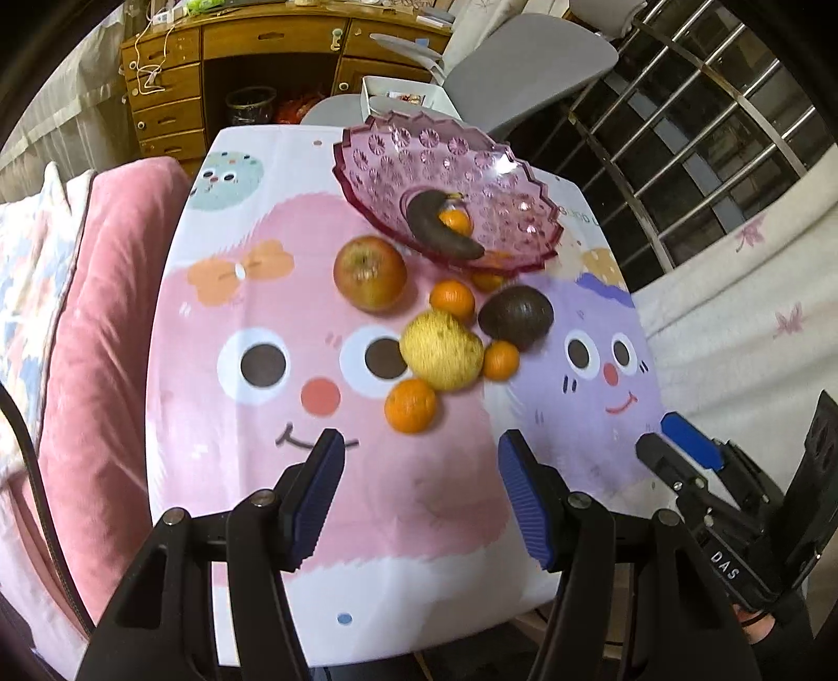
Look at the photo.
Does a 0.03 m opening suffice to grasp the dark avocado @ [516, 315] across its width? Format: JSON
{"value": false}
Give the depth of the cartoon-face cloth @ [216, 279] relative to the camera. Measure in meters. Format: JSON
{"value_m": 0.266}
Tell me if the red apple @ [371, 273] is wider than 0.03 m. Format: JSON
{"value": true}
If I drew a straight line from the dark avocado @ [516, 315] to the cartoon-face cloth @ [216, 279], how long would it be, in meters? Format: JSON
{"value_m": 0.287}
